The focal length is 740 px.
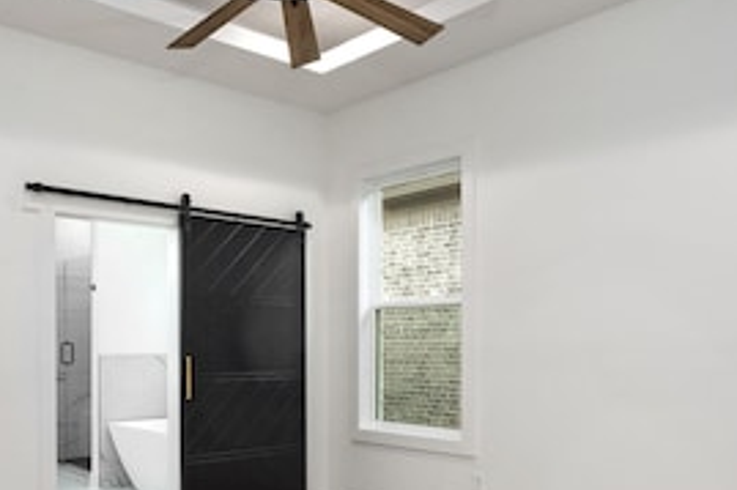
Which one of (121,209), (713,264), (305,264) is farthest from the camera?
(305,264)

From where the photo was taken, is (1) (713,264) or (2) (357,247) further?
(2) (357,247)

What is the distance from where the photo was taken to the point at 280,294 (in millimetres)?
5212

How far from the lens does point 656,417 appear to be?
148 inches

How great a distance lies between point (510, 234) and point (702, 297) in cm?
116

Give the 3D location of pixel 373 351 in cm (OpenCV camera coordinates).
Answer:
(2, 80, 537)

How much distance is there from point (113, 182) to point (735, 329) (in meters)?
3.42

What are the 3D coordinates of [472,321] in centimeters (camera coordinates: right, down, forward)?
(62, 50, 461)

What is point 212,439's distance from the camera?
184 inches

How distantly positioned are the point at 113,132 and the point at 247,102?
3.56 feet

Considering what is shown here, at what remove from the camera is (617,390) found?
12.8 ft

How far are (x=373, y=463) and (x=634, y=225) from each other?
2.36m

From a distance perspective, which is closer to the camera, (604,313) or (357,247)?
(604,313)

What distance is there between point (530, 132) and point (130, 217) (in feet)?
7.96

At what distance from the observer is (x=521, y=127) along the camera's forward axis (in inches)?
179

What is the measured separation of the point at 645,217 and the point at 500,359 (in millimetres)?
1130

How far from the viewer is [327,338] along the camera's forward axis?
217 inches

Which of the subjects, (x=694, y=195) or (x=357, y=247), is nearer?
(x=694, y=195)

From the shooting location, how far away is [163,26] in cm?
420

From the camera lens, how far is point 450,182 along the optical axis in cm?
513

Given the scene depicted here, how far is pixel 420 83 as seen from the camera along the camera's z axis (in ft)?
16.9

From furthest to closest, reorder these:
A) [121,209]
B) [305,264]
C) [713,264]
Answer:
1. [305,264]
2. [121,209]
3. [713,264]

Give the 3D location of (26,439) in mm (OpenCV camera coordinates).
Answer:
(-1903, 1078, 3827)
